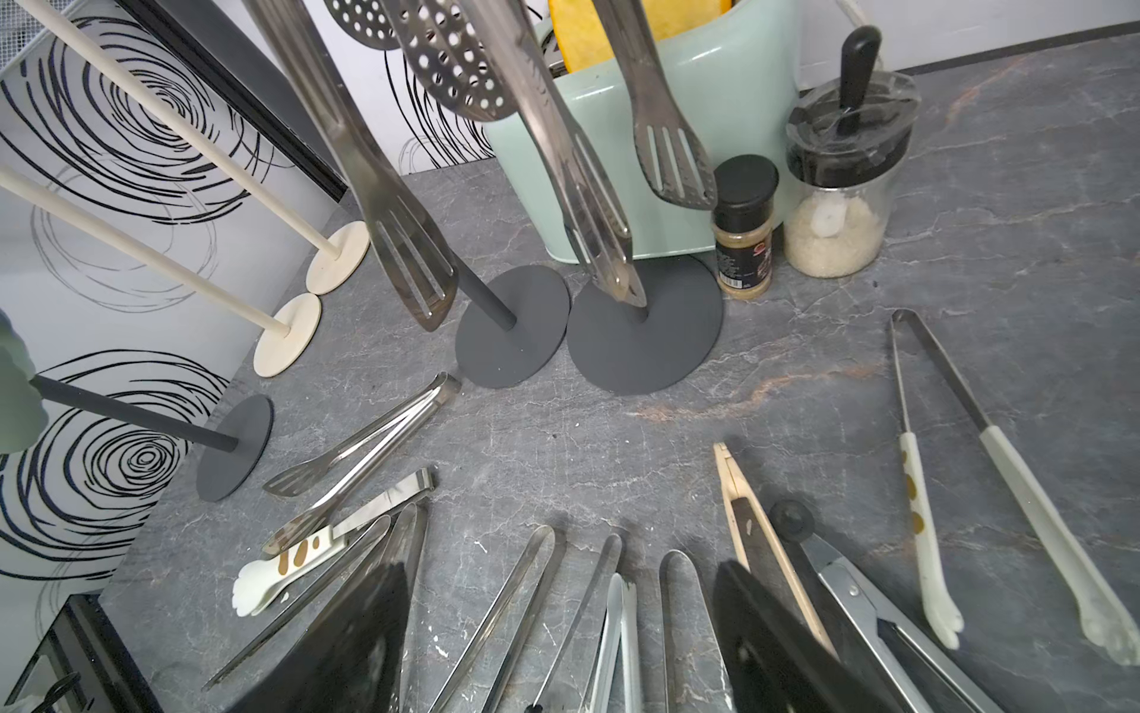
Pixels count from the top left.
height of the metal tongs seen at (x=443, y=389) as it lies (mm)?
29 millimeters
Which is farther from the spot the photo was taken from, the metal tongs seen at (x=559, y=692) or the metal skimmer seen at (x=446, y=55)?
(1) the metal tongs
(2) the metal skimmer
(1) the metal tongs
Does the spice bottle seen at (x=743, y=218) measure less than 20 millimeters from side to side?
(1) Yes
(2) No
(2) No
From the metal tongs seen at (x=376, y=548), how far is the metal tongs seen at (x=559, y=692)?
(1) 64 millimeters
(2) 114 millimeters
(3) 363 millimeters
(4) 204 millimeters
(4) 204 millimeters
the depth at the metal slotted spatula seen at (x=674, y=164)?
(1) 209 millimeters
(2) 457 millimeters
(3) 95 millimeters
(1) 209 millimeters
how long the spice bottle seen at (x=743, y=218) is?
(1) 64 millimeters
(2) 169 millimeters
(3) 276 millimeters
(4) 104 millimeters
(4) 104 millimeters
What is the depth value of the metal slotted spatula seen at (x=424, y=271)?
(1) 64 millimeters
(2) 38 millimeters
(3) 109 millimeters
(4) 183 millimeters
(4) 183 millimeters
